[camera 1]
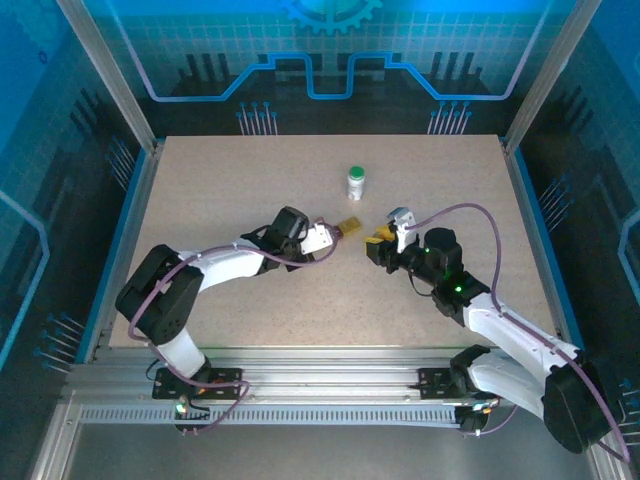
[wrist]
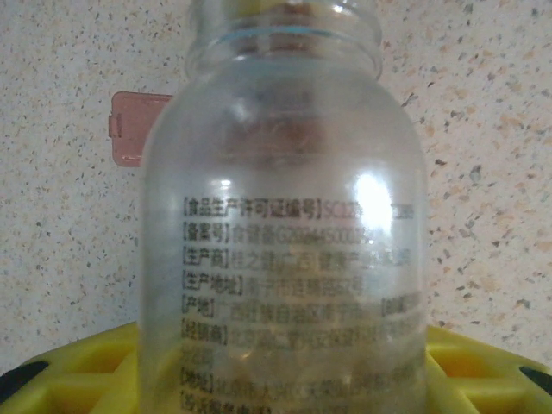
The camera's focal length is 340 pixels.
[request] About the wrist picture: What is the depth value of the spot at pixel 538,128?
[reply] Roughly 10.8 cm
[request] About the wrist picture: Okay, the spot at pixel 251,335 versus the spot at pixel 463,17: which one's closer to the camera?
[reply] The spot at pixel 251,335
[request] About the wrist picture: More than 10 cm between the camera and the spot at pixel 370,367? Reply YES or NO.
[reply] NO
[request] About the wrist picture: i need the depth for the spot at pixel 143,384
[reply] Roughly 5.9 cm
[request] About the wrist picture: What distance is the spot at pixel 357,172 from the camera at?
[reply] Roughly 5.1 cm
